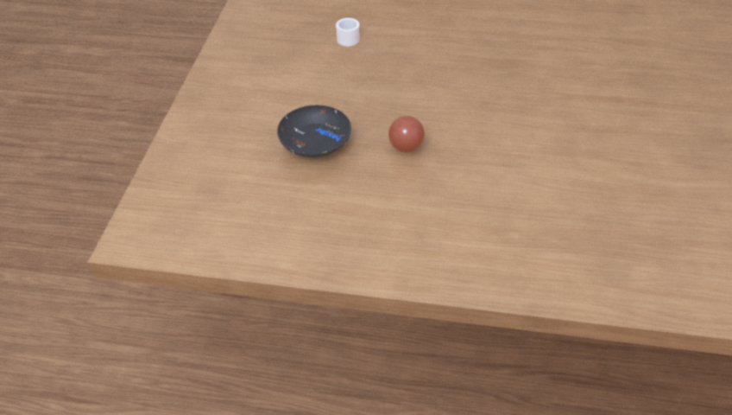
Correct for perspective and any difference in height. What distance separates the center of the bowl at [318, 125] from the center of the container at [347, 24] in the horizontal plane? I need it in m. 0.218
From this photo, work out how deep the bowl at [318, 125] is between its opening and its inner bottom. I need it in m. 0.017
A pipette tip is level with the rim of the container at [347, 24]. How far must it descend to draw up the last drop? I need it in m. 0.021
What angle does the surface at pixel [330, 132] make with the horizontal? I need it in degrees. 1
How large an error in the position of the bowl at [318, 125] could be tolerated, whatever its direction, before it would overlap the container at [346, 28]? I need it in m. 0.158
